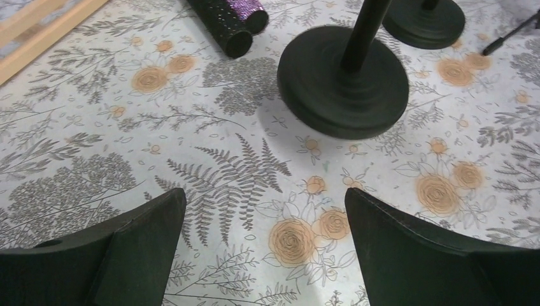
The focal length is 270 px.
Q1. between the spot at pixel (250, 290) and the spot at pixel (274, 95) which is further from camera
A) the spot at pixel (250, 290) B) the spot at pixel (274, 95)
A1. B) the spot at pixel (274, 95)

Q2. Depth estimate for the spot at pixel (109, 141), please.
A) 27.3 cm B) 46.9 cm
A2. A) 27.3 cm

Q3. What's the distance to the spot at pixel (378, 273) from the camera position?
A) 10.6 cm B) 21.1 cm C) 5.3 cm
A3. A) 10.6 cm

Q4. Can you tell how far the spot at pixel (446, 113) is from the camera?
A) 14.7 cm B) 30.4 cm
A4. B) 30.4 cm

Q5. what's the real distance the spot at pixel (225, 32) to the spot at pixel (446, 113)
A) 58.1 cm B) 26.4 cm
A5. B) 26.4 cm

Q6. How far off is the spot at pixel (109, 141) from the spot at pixel (274, 95)?
A) 5.3 cm B) 17.7 cm C) 9.6 cm D) 2.9 cm
A6. B) 17.7 cm

